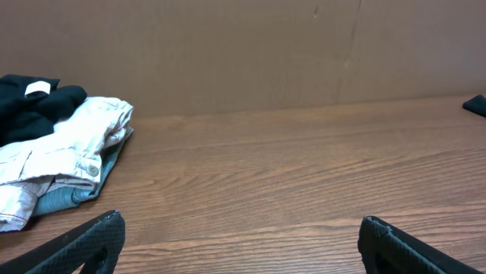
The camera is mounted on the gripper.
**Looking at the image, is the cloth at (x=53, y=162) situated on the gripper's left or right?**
left

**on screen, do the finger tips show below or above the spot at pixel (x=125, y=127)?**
below

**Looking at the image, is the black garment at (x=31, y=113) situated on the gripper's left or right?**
left

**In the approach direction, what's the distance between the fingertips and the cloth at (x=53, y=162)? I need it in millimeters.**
190

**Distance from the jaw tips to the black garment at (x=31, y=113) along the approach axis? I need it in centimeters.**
25.7

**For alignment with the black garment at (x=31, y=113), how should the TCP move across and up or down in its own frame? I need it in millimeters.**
left: 304 / down: 50

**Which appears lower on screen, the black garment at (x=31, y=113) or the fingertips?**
the fingertips

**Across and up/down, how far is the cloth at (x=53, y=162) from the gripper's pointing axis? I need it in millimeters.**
left: 239 / down: 91

